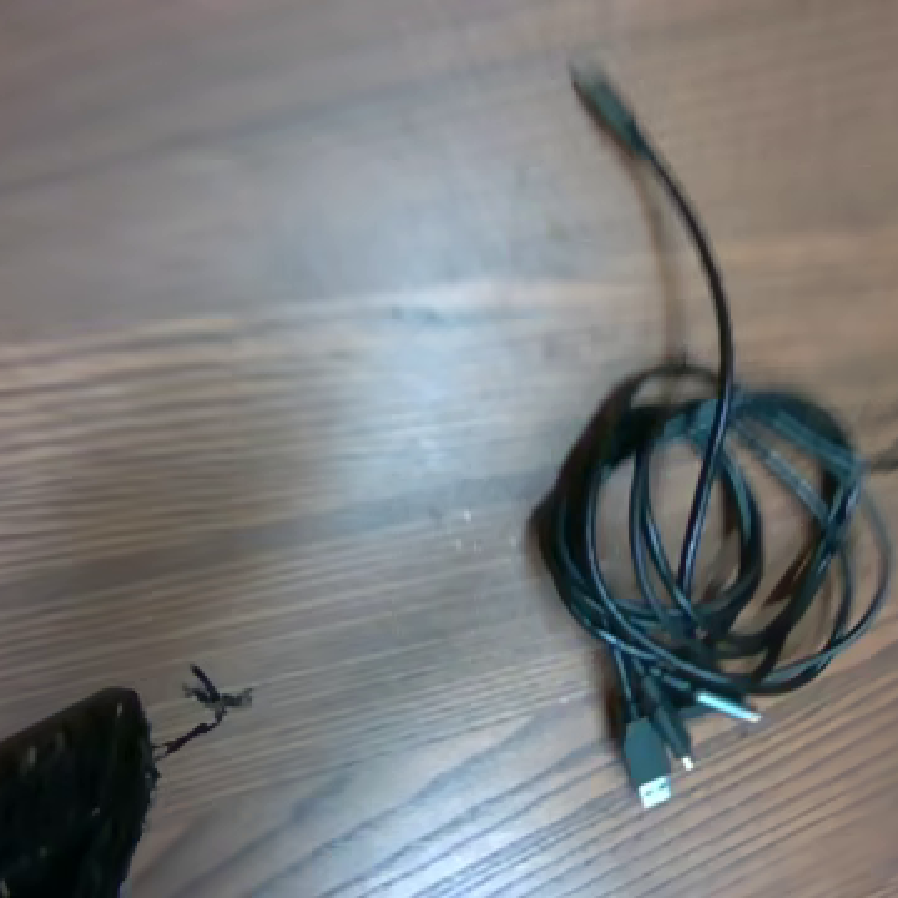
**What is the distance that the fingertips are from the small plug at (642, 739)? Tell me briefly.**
Around 22.8 centimetres, I'd say.

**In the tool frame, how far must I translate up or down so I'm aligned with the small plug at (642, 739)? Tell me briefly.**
Move 16.2 centimetres down.

